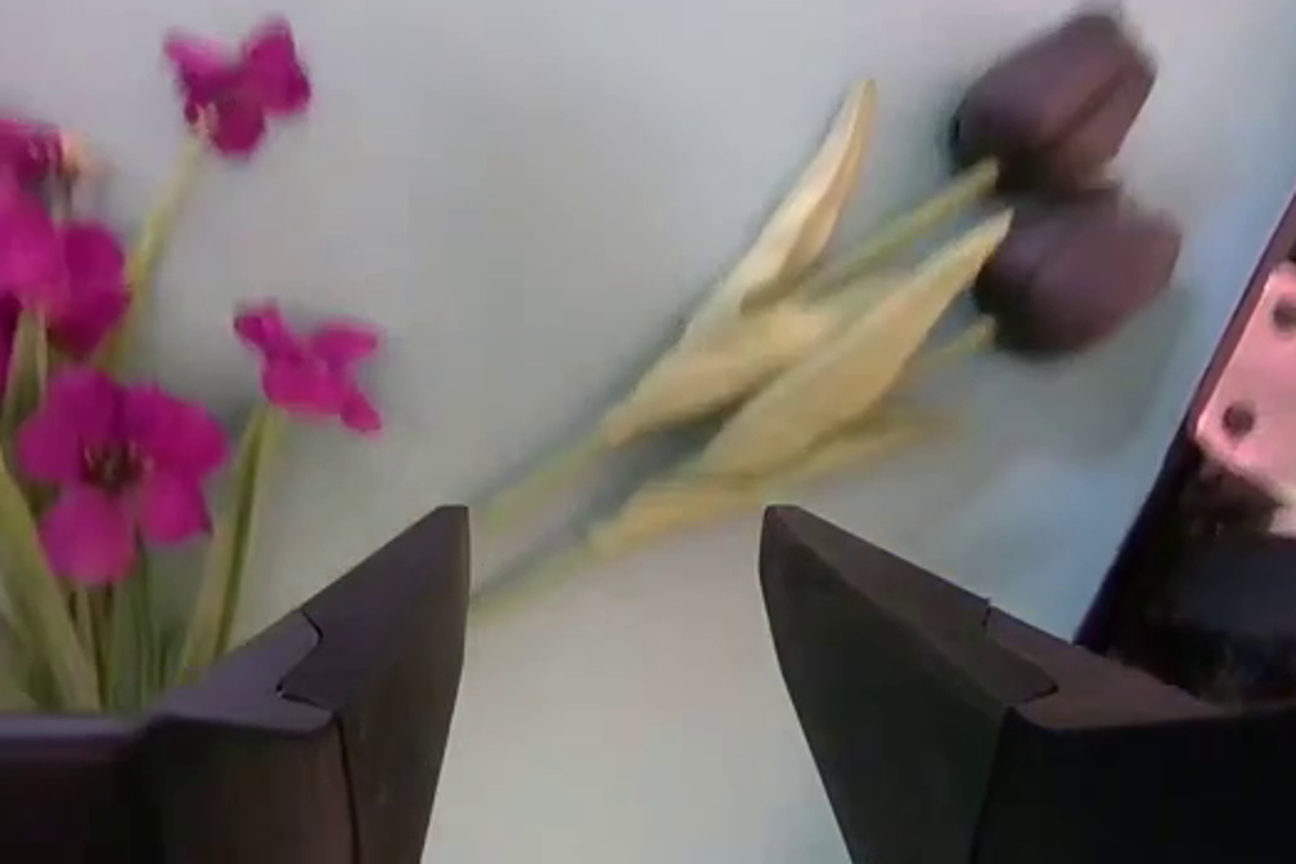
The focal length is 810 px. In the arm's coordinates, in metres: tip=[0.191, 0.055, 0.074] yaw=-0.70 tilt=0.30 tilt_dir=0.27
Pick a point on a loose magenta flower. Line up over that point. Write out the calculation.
Loose magenta flower: pixel (21, 393)
Spot straight below the gripper: (542, 444)
Error right in the picture ≈ -0.103 m
Error up in the picture ≈ 0.015 m
Picture right, in the arm's axes = (cos(yaw), sin(yaw)) = (cos(-0.70), sin(-0.70)) = (0.765, -0.644)
Picture up, in the arm's axes = (-sin(yaw), cos(yaw)) = (0.644, 0.765)
Move = error right · picture right + error up · picture up = -0.103 · (0.765, -0.644) + 0.015 · (0.644, 0.765) = (-0.069, 0.078) m
Target = tip + move = (0.191, 0.055) + (-0.069, 0.078) = (0.122, 0.133) m
Distance to move = √((-0.069)² + 0.078²) = 0.104 m
Lined up before the move (within 0.02 m)? 0.104 ≥ 0.02, so no
